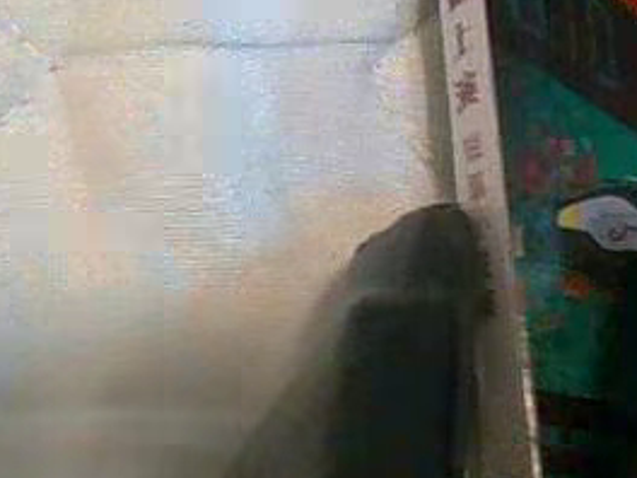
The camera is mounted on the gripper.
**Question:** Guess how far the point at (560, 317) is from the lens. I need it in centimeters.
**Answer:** 9.5 centimeters, roughly.

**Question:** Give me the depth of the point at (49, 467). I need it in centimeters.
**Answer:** It's 9.5 centimeters away.

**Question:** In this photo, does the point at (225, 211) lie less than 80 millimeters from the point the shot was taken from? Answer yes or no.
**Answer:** No

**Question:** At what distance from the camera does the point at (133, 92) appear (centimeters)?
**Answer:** It's about 10.7 centimeters away.

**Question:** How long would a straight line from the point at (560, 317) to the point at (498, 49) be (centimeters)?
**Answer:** ~3.0 centimeters

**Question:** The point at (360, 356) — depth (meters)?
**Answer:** The depth is 0.071 meters.

